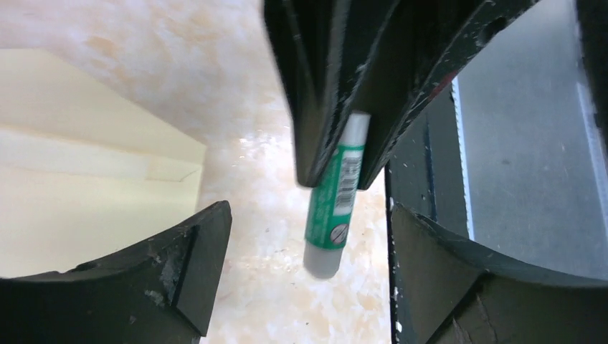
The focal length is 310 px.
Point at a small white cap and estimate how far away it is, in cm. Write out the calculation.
Position in the image: (322, 259)
Endpoints: (303, 257), (339, 265)
Apparent size = √((339 − 303)² + (265 − 257)²) = 37 px
Physical size ≈ 1.7 cm
Distance = focal length × physical size ÷ apparent size = 310 × 1.7 ÷ 37 = 14.2 cm
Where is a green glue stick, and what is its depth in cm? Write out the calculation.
Position in the image: (332, 195)
Endpoints: (312, 190), (354, 198)
Apparent size = √((354 − 312)² + (198 − 190)²) = 43 px
Physical size ≈ 1.8 cm
Distance = focal length × physical size ÷ apparent size = 310 × 1.8 ÷ 43 = 13.0 cm
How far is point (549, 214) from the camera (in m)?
0.465
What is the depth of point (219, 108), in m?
0.276
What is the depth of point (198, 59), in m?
0.276
